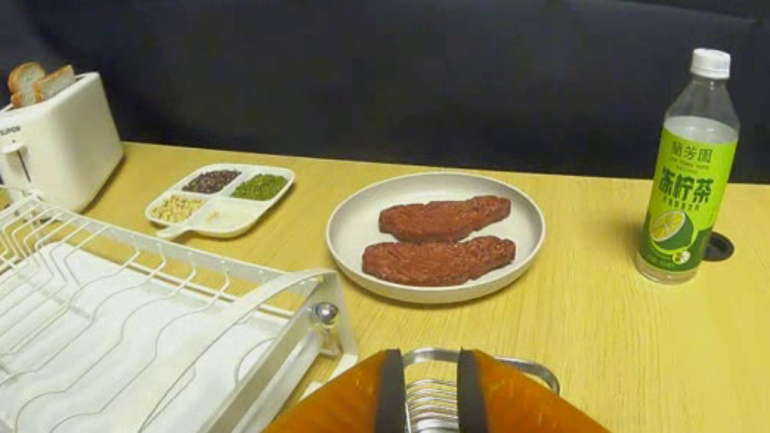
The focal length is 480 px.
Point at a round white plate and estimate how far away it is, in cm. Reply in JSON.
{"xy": [432, 186], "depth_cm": 51.9}
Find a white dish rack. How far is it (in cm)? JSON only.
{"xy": [110, 349], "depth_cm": 28.2}
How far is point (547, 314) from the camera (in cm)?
34.9
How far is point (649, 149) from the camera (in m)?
0.637
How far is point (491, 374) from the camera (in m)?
0.130
